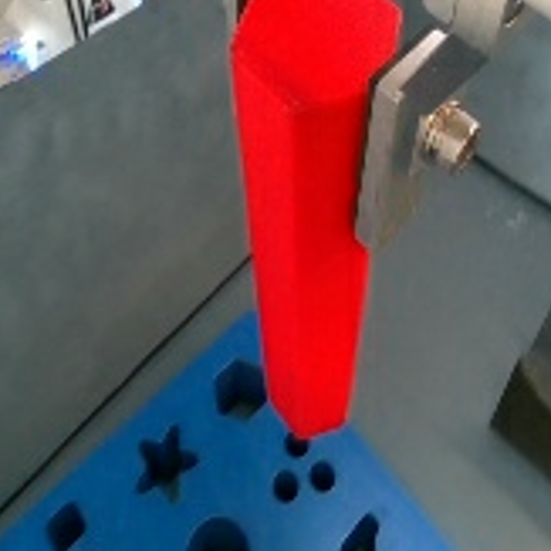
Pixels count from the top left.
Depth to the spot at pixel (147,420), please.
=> 40.0 cm.
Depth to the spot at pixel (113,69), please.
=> 46.5 cm.
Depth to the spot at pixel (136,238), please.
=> 47.5 cm.
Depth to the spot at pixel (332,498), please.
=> 36.8 cm.
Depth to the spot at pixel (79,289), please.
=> 44.7 cm.
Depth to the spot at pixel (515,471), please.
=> 42.9 cm.
